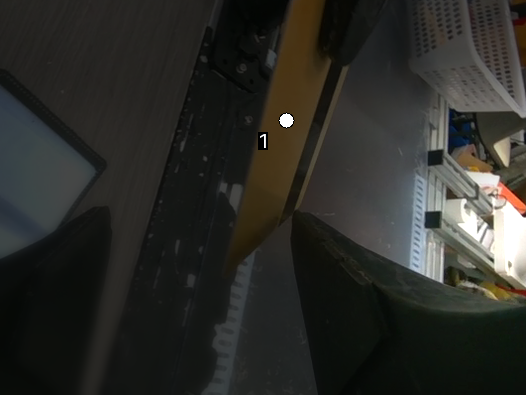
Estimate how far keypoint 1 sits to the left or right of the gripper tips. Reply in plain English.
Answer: Roughly 0.024 m to the right for keypoint 1.
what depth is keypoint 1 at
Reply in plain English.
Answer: Roughly 0.112 m.
